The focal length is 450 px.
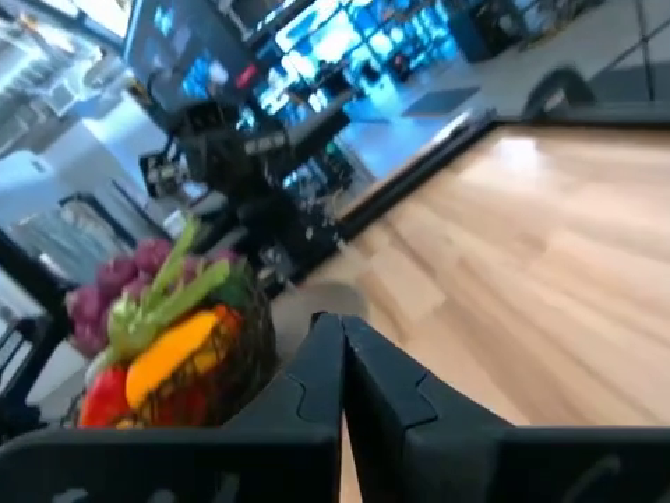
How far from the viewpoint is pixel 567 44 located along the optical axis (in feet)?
12.517

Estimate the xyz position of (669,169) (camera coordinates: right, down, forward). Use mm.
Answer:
(284, -69, 405)

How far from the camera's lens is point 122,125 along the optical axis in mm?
4817

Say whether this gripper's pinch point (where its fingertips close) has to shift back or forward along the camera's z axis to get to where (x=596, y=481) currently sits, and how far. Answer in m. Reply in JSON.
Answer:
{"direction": "back", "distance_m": 0.073}

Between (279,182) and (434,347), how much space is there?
39.5 cm

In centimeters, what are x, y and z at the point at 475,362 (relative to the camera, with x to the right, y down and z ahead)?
(10.9, 8.7, 36.1)

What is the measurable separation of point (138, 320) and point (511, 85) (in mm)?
4037

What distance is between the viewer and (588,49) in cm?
340.9

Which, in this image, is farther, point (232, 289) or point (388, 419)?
point (232, 289)

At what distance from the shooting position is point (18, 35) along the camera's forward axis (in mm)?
4251

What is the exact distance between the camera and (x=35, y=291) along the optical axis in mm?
666

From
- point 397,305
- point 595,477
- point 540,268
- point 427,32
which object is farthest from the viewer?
point 427,32

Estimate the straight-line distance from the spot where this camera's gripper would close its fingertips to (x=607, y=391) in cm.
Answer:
24.0

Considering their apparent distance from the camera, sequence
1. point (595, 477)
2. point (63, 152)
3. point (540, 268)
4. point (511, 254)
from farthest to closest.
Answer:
point (63, 152) > point (511, 254) > point (540, 268) > point (595, 477)

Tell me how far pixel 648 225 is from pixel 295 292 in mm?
468

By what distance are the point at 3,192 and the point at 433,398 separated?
5.604 m

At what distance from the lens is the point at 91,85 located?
465.6cm

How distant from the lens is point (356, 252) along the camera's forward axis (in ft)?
2.252

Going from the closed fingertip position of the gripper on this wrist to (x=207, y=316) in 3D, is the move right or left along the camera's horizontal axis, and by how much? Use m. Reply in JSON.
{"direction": "left", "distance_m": 0.139}

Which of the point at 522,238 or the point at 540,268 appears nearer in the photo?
the point at 540,268

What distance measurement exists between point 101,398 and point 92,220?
16.170 feet

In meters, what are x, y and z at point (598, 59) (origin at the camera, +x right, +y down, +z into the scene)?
(1.757, -1.287, 3.155)

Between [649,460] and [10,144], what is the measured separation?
5.661 m

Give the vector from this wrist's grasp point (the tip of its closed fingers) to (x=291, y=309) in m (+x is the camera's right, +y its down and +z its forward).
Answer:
(-0.068, 0.067, 0.558)

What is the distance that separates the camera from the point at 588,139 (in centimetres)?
52.9

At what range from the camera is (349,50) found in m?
5.134
